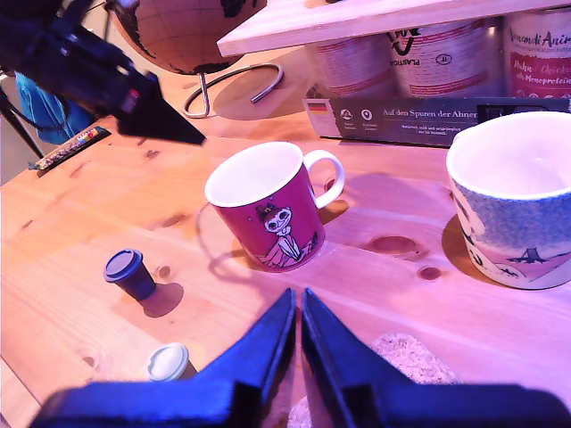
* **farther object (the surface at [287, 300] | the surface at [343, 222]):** the surface at [343, 222]
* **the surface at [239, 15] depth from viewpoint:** 60.1cm
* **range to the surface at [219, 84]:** 81.5cm
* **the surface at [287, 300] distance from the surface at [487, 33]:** 31.4cm
